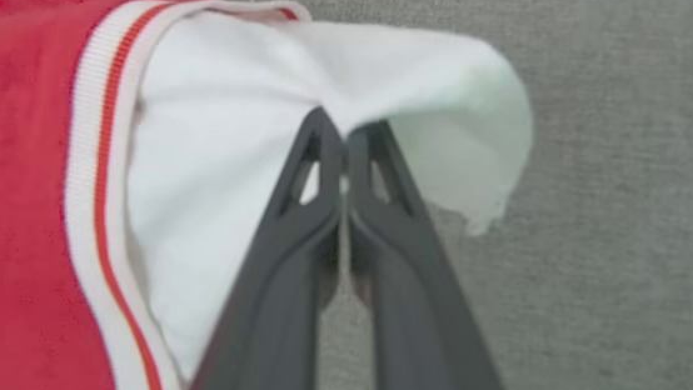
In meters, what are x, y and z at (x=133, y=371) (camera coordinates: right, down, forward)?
(-0.054, 0.044, 0.163)

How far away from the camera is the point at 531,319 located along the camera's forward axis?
0.570 ft

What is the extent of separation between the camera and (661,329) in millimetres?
170

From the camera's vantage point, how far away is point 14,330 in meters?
0.170

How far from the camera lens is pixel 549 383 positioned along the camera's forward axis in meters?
0.173

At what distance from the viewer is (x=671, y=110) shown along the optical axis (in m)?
0.172

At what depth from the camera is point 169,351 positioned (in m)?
0.157

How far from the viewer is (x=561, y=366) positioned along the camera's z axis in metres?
0.172

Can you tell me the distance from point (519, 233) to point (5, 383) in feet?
0.477

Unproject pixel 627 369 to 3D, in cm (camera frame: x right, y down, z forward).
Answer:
(7.4, 4.5, 17.0)

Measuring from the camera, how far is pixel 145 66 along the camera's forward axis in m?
0.123

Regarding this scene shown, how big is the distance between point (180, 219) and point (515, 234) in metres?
0.093

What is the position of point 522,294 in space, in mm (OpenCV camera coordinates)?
(48, 26, 174)

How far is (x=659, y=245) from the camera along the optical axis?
6.72 inches

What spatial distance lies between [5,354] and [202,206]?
3.28 inches
